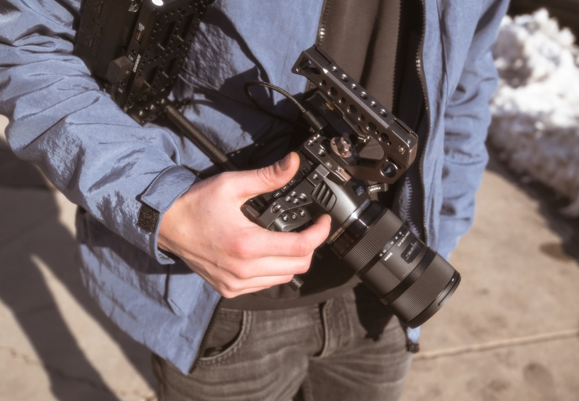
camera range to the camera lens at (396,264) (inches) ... 29.9
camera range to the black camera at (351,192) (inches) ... 28.9
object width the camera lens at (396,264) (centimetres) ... 6.4
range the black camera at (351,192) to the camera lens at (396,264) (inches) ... 3.2
